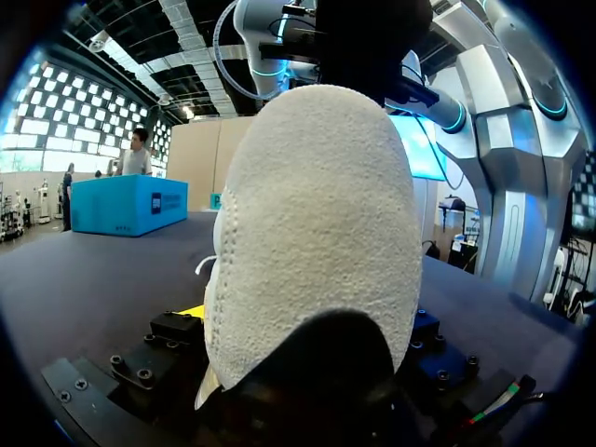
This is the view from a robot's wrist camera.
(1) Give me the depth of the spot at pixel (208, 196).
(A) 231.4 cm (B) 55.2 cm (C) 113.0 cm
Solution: A
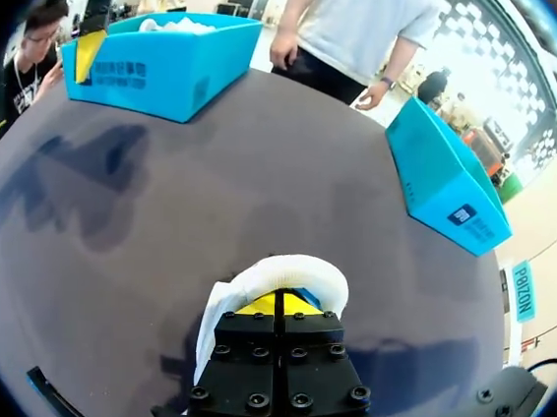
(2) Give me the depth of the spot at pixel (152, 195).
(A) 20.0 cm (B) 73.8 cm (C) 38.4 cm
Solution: A
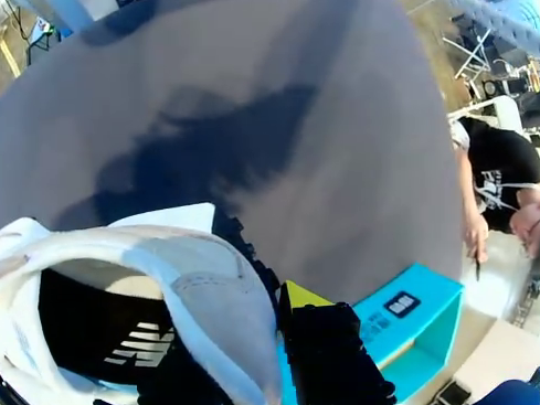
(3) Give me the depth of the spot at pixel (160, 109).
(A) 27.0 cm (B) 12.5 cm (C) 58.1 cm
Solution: A
